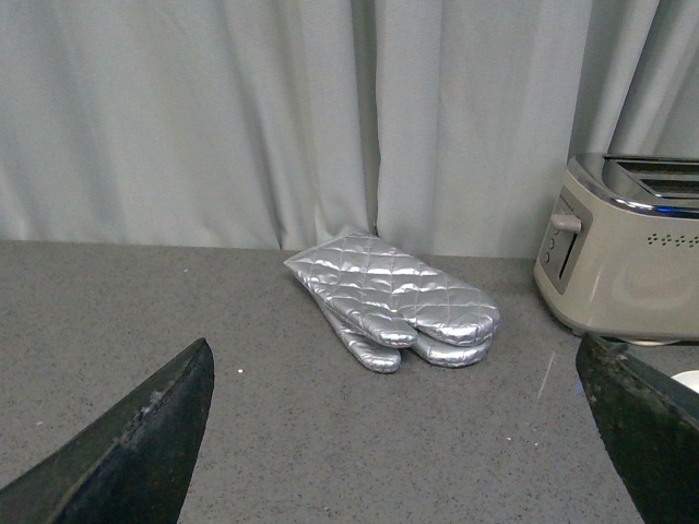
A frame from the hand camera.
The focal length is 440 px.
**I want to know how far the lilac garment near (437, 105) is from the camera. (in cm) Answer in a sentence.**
I can't see the lilac garment here.

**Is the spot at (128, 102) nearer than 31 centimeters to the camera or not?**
No.

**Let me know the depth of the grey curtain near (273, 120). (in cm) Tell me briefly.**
Looks like 58.5 centimeters.

